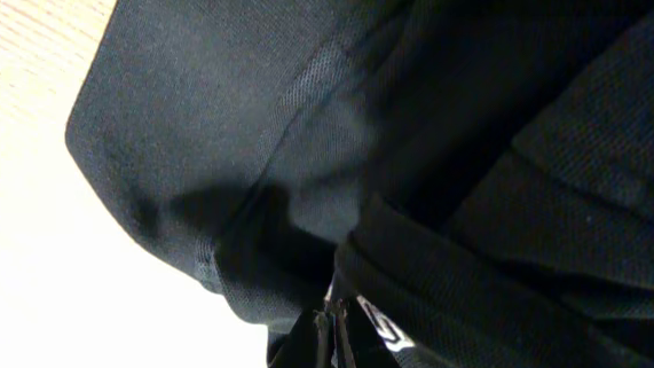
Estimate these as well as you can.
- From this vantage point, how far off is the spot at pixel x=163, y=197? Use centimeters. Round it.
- around 13 centimeters
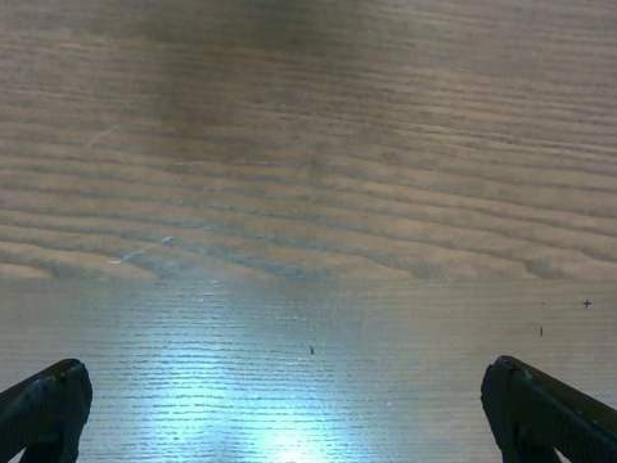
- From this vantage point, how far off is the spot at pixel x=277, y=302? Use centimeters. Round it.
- around 26 centimeters
